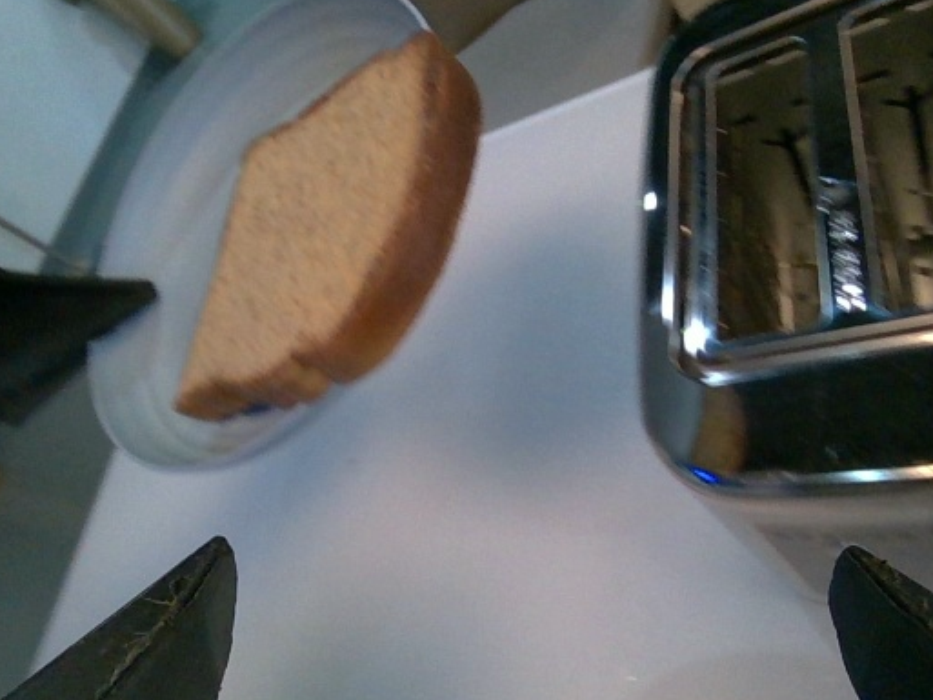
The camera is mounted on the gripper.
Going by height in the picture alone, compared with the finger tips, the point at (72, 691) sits lower.
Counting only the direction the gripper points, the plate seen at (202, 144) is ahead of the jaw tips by 26 cm.
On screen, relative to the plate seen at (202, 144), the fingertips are lower.
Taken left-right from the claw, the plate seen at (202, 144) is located 13 cm to the left.
